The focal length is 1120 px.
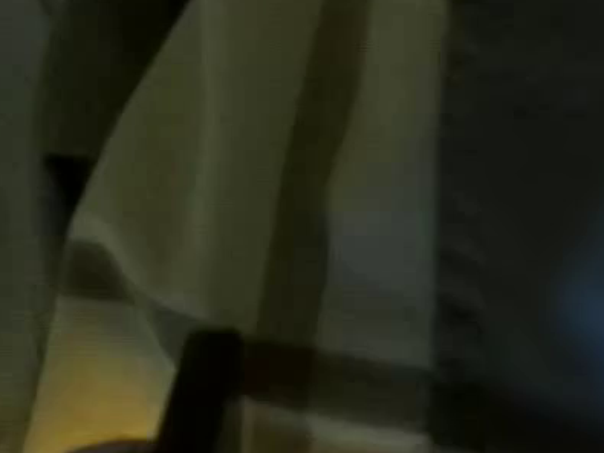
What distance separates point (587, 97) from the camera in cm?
12.6

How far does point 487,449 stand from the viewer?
5.45 inches

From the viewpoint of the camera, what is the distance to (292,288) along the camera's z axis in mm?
144

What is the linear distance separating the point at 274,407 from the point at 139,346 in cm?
2.8

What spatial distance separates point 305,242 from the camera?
5.59 inches

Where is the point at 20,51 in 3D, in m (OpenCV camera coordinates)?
(-0.056, -0.035, 0.226)

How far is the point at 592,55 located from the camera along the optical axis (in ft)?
0.41

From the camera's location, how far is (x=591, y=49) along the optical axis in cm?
12.5

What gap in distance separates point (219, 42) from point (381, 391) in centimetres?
5.0

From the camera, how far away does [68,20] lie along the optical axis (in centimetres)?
20.0

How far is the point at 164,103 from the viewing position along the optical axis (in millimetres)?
165

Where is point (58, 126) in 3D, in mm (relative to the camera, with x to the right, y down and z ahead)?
(-41, -17, 190)

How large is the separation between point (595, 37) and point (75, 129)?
9.5 cm

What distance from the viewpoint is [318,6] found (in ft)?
0.45

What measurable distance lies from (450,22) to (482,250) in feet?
0.09

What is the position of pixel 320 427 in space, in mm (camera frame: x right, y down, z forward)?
(2, 26, 146)
